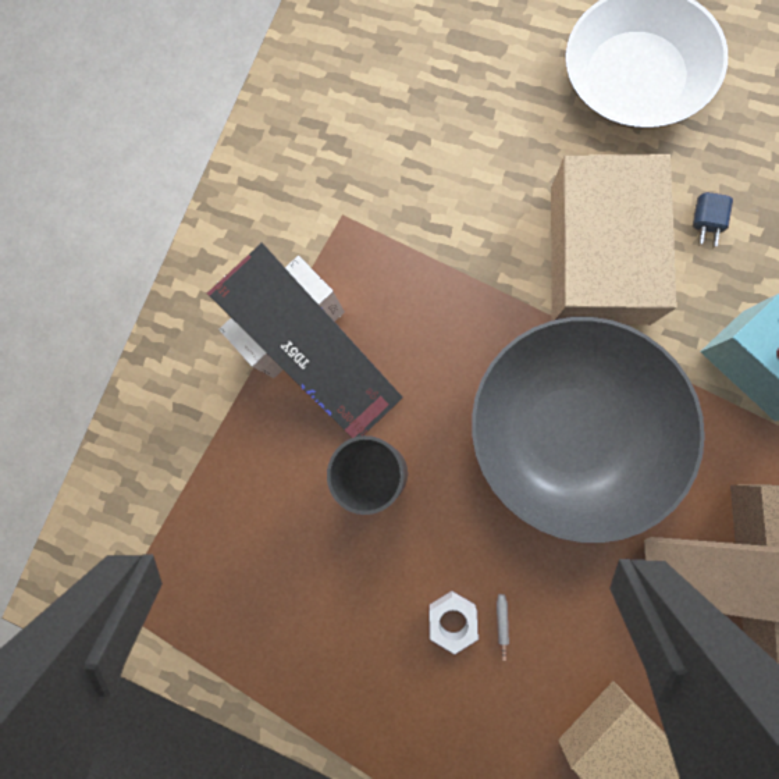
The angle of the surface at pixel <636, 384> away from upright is 48°.
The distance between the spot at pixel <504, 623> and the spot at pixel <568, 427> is 177 mm.
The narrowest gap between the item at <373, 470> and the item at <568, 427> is 58 mm.
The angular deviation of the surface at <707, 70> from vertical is 45°.
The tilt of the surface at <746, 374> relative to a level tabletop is 90°.
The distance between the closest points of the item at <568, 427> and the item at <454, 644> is 89 mm.
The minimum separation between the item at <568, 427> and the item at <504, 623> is 75 mm.
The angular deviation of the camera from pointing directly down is 10°.
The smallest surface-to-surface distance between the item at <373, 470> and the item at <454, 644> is 92 mm.
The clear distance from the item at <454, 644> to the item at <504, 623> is 18 mm.
